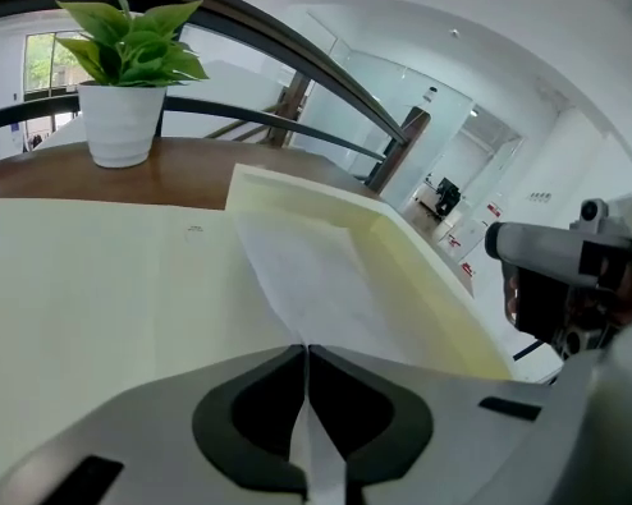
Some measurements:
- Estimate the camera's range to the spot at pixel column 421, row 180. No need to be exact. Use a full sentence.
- The photo places the spot at pixel column 421, row 180 at a depth of 298 cm.
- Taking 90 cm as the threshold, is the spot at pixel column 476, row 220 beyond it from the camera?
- yes
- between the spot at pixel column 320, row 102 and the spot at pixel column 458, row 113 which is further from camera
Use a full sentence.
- As for the spot at pixel column 320, row 102 and the spot at pixel column 458, row 113, the farther away is the spot at pixel column 320, row 102.
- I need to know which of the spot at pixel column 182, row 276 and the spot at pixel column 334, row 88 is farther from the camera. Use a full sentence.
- Of the spot at pixel column 182, row 276 and the spot at pixel column 334, row 88, the one with the larger depth is the spot at pixel column 334, row 88.
